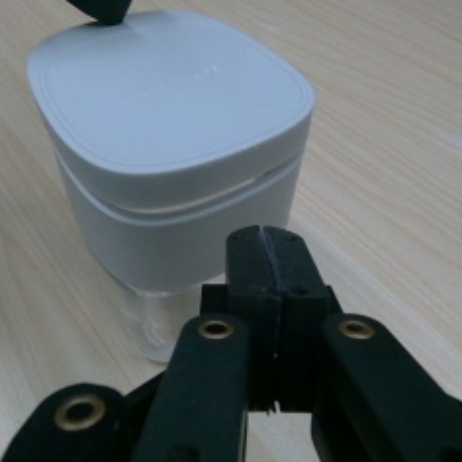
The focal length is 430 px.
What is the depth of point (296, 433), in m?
0.178
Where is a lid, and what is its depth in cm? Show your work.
Location: (175, 104)
Edges: (53, 139), (289, 67)
Apparent size = √((289 - 53)² + (139 - 67)²) = 247 px
Real size ≈ 7.4 cm
Distance = focal length × real size / apparent size = 430 × 7.4 / 247 = 12.9 cm
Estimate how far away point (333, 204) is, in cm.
25.8
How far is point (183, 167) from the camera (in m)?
0.105
